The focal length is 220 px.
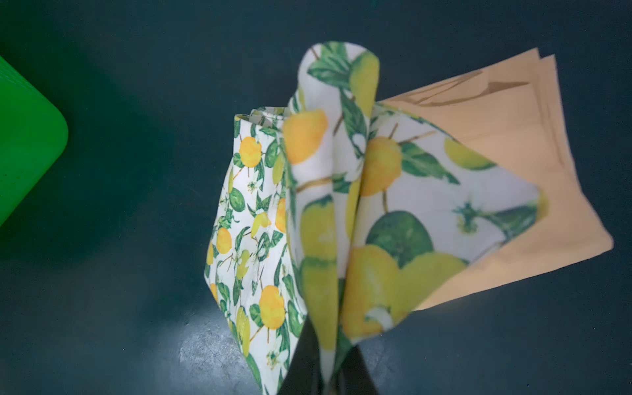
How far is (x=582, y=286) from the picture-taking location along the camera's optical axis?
249 millimetres

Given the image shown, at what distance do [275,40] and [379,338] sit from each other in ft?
1.106

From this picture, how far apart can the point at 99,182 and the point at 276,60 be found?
9.37 inches

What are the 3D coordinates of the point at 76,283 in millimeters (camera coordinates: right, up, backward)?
(-276, -97, -248)

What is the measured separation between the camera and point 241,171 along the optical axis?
0.186 meters

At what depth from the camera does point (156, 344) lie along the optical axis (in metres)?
0.248

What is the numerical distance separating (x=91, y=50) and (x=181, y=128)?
0.133 meters

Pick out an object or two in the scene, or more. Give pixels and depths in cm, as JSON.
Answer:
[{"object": "lemon-print skirt", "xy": [260, 211], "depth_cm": 16.5}]

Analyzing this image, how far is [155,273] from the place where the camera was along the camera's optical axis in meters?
0.249

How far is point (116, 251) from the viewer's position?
9.80 inches

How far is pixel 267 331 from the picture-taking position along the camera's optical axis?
134mm

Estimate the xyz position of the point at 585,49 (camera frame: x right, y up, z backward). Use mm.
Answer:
(301, 153, -253)

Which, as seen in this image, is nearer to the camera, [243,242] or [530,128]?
[243,242]

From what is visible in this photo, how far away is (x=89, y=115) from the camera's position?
251mm

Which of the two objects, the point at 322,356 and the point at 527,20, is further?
the point at 527,20

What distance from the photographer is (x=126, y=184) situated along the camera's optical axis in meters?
0.250

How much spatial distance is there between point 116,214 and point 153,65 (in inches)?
6.46

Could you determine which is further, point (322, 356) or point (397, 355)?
point (397, 355)
